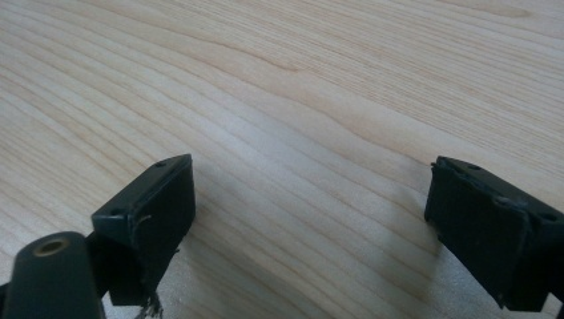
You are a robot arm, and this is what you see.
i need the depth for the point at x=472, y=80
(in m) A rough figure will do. 0.13 metres
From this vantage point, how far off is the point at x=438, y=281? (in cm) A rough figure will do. 9 centimetres
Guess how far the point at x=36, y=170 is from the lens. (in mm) 110 millimetres
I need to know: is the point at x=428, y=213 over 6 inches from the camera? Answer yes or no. No
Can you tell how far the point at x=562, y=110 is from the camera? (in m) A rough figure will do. 0.12 metres
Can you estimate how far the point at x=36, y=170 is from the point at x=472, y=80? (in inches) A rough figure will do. 7 inches
